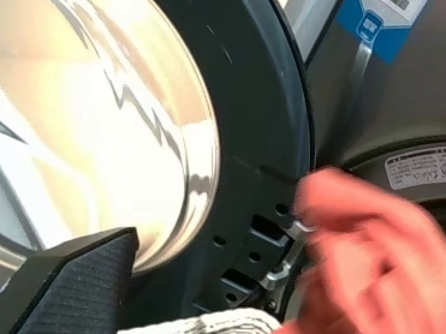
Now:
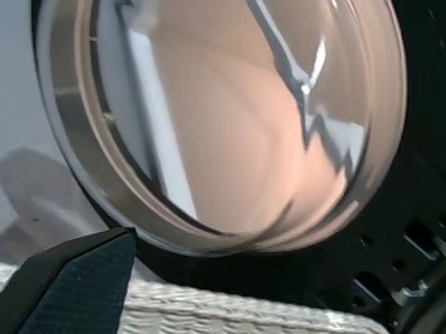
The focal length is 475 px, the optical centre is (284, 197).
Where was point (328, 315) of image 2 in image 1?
[201, 321]
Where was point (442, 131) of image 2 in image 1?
[254, 133]
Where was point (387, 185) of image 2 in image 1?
[222, 190]
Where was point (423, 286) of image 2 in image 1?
[287, 266]
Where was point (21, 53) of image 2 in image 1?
out of view
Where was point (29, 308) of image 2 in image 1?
on the gripper
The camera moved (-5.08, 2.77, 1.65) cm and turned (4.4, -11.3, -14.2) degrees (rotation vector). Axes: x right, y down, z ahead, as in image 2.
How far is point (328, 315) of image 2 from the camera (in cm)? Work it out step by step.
Match in image 1: (201, 321)
Lens distortion: small
Corrected for the turn = (201, 321) rotated by (-4.4, 11.3, 14.2) degrees = (262, 345)
Shift in x = 262 − 328 = -66 px
Pixels from centre = 262 − 284 = -22 px
Depth = (focal length × move right − pixels from centre × move ahead) / shift = (475 × (-5.08) − (-22) × 1.65) / (-66) = (-2413 − (-36.3)) / (-66) = -2376.7 / (-66) = 36.0 cm
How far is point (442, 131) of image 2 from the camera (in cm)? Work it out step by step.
Match in image 1: (254, 133)
Lens distortion: small
Corrected for the turn = (254, 133) rotated by (-4.4, 11.3, 14.2) degrees = (359, 175)
Shift in x = 359 − 442 = -83 px
Pixels from centre = 359 − 284 = 75 px
Depth = (focal length × move right − pixels from centre × move ahead) / shift = (475 × (-5.08) − 75 × 1.65) / (-83) = (-2413 − 123.75) / (-83) = -2536.75 / (-83) = 30.6 cm
